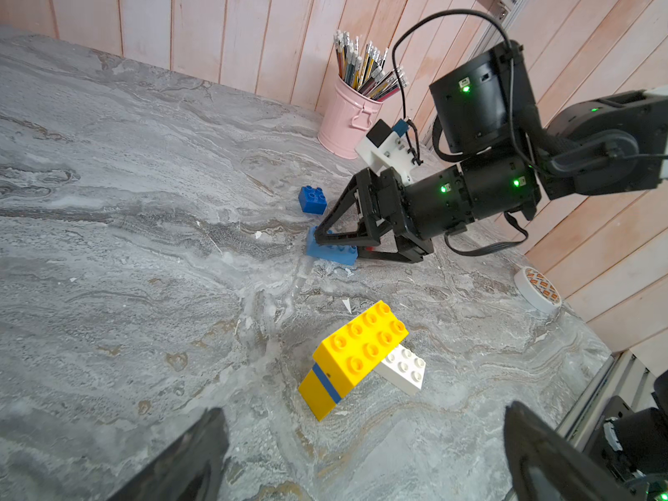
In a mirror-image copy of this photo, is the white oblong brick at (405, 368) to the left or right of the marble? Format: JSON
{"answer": "left"}

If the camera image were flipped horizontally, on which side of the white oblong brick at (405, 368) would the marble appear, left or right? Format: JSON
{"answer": "right"}

